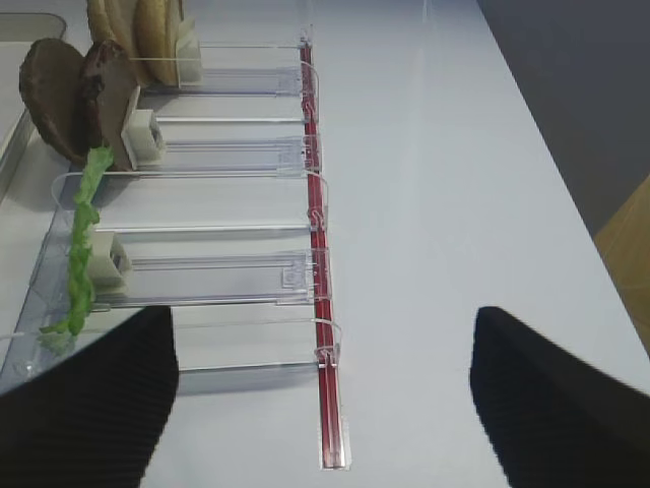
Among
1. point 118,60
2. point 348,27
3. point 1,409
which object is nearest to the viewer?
point 1,409

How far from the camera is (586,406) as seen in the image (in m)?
0.07

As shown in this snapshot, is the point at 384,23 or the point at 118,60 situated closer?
the point at 118,60

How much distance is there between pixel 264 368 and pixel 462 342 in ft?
0.41

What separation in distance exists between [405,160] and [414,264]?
4.13 inches

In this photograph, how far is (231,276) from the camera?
1.092 ft

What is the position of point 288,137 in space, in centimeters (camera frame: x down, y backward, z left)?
(-7.7, -41.8, 3.3)

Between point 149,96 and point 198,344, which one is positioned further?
point 149,96

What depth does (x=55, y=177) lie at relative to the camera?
1.243 ft

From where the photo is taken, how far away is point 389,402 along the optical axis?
0.941 feet

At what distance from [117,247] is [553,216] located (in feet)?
1.02

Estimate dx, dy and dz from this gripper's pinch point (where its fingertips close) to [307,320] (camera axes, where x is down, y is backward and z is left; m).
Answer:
(0.033, -0.191, 0.013)

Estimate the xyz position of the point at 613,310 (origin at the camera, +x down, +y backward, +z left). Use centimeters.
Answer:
(5.4, -33.3, -19.1)

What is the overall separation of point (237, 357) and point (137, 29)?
0.882 ft

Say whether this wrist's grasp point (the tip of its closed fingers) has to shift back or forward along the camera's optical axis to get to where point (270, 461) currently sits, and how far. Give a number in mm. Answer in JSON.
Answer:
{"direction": "forward", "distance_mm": 142}

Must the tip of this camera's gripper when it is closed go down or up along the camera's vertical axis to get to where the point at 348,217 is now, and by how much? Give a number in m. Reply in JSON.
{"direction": "up", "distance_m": 0.034}

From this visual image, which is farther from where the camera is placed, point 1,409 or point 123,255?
point 123,255

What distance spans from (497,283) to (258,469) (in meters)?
0.19

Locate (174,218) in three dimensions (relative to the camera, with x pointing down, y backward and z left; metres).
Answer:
(-0.008, -0.361, 0.112)

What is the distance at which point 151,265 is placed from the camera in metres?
0.34

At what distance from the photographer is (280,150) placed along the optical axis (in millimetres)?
408

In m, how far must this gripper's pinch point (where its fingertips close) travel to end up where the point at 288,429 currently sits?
0.17

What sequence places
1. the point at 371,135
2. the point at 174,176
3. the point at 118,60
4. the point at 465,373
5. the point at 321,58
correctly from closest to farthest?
the point at 465,373 < the point at 118,60 < the point at 174,176 < the point at 371,135 < the point at 321,58

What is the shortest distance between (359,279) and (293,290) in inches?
1.80

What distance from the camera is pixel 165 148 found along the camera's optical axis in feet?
1.29

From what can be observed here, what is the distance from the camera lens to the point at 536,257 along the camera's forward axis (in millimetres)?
357

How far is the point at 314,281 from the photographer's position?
33.3 cm
